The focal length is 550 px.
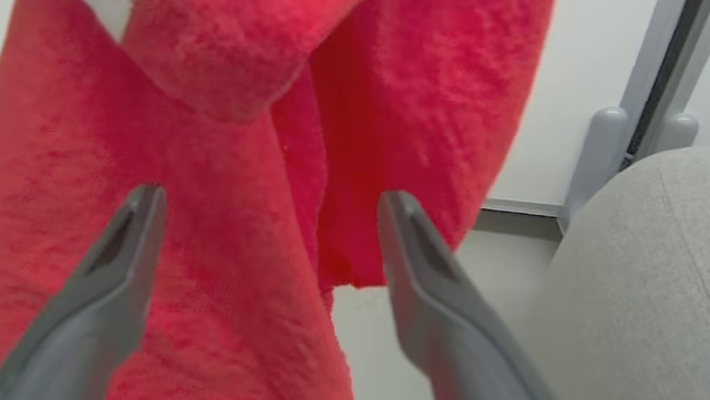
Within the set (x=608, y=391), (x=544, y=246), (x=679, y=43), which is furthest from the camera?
(x=544, y=246)

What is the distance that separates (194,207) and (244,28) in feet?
0.200

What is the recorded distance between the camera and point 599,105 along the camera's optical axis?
0.710 m

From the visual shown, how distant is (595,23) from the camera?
64.8cm

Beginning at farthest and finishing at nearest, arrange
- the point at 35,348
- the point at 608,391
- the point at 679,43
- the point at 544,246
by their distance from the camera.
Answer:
the point at 544,246 > the point at 679,43 > the point at 608,391 > the point at 35,348

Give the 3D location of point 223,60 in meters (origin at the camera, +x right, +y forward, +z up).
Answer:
(-0.021, 0.081, 0.022)

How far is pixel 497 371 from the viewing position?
70mm

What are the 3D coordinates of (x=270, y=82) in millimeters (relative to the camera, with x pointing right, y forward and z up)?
(-13, 84, 19)

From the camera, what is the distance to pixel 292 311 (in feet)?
0.486

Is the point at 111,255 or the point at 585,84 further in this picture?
the point at 585,84

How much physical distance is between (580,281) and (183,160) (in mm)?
405

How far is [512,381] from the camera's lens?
0.227 ft

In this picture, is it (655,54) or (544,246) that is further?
(544,246)

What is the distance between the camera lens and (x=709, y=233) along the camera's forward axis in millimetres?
370

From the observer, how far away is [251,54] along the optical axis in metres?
0.081

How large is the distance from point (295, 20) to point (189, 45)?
1.7 centimetres

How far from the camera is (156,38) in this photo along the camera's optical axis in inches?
3.21

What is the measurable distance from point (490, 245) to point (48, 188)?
79.2 cm

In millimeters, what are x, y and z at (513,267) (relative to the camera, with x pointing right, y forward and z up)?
(224, 823, -97)

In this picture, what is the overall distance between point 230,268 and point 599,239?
0.380m

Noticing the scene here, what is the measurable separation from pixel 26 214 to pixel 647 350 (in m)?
0.344

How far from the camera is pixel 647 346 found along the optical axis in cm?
34.4

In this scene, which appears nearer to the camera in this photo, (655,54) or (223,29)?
(223,29)
